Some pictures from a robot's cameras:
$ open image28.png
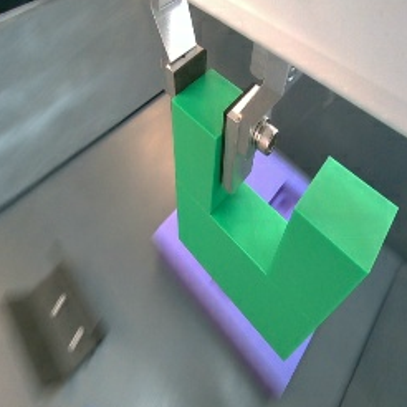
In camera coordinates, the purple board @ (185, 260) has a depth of 36.8 centimeters.
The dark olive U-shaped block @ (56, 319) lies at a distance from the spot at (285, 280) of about 36.3 centimeters.
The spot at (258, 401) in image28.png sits 34.3 centimeters from the camera.
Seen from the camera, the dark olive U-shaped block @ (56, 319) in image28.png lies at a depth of 36.5 centimeters.
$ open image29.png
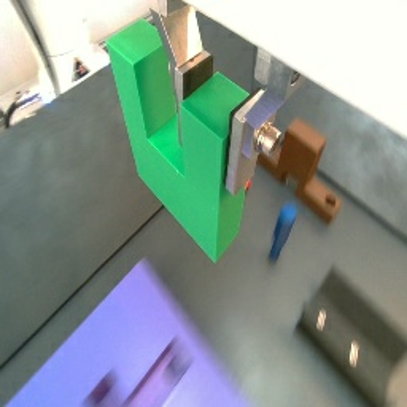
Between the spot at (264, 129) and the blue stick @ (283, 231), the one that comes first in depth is the spot at (264, 129).
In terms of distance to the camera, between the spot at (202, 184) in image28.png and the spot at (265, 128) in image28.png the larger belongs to the spot at (202, 184) in image28.png.
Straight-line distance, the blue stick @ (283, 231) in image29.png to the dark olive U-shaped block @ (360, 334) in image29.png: 15.8 centimeters.
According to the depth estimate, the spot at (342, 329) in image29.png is 36.2 centimeters from the camera.
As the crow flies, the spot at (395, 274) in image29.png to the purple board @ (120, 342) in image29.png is 43.5 centimeters.
